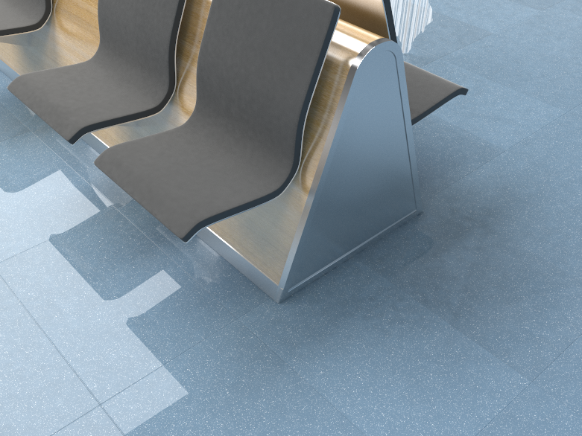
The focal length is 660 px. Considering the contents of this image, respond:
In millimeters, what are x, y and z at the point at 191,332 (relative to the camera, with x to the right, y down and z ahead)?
(-307, 356, 2032)

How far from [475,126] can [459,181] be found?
1.48 ft

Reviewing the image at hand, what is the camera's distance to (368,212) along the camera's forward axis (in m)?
2.26

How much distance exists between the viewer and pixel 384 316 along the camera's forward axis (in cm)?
211

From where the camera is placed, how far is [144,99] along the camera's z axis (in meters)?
2.38

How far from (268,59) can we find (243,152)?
0.31 metres

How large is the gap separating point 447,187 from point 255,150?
0.94 m

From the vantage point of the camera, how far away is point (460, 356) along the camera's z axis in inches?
78.6

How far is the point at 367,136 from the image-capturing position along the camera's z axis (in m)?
2.03

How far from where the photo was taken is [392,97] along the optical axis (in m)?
2.01

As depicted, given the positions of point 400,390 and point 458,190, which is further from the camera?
point 458,190

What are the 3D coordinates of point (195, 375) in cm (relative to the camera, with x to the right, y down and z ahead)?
(-28, 46, 191)

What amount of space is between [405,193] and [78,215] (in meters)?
1.21

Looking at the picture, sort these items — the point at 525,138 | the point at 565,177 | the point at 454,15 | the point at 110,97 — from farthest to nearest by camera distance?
the point at 454,15
the point at 525,138
the point at 565,177
the point at 110,97

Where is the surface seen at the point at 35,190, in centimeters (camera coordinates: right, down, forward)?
(-101, -11, 258)

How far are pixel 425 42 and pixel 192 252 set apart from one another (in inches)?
81.9

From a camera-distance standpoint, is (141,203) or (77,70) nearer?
(141,203)

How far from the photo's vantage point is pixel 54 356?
194 cm

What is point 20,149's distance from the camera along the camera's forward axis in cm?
279

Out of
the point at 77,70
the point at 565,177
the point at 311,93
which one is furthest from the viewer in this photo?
the point at 565,177

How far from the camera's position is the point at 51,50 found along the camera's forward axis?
9.74 ft

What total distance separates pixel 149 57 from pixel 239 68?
0.51 metres

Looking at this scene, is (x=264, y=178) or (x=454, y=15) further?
(x=454, y=15)
